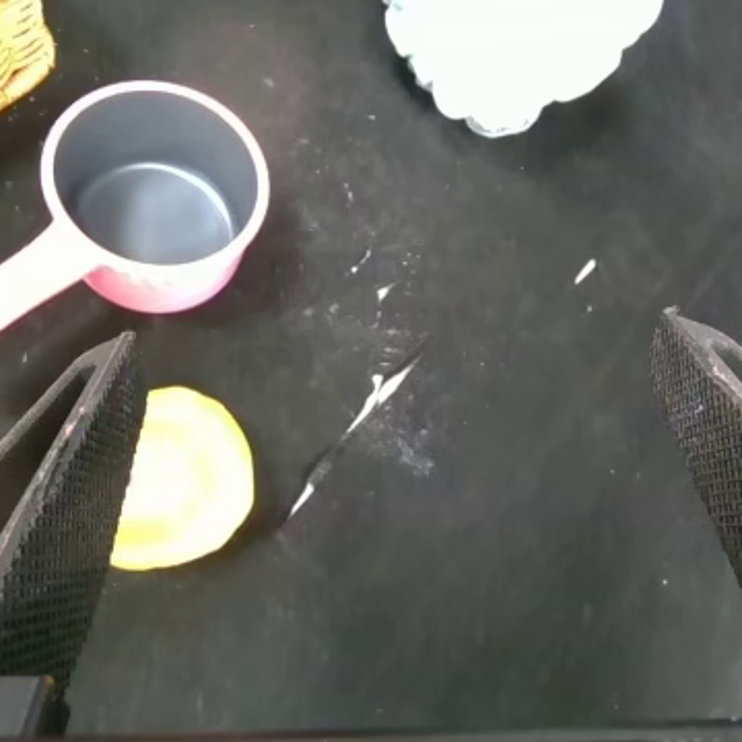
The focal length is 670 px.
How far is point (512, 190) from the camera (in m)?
0.390
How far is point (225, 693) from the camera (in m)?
0.268
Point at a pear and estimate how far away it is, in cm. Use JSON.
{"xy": [182, 479], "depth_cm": 23.6}
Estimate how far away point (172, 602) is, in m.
0.272
